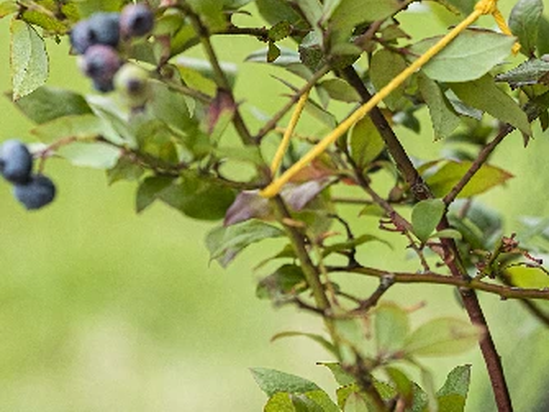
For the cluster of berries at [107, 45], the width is 2.8 centimetres.
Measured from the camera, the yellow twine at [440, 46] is 62.8 centimetres away.
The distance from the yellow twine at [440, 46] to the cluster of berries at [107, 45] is 12.3 centimetres.
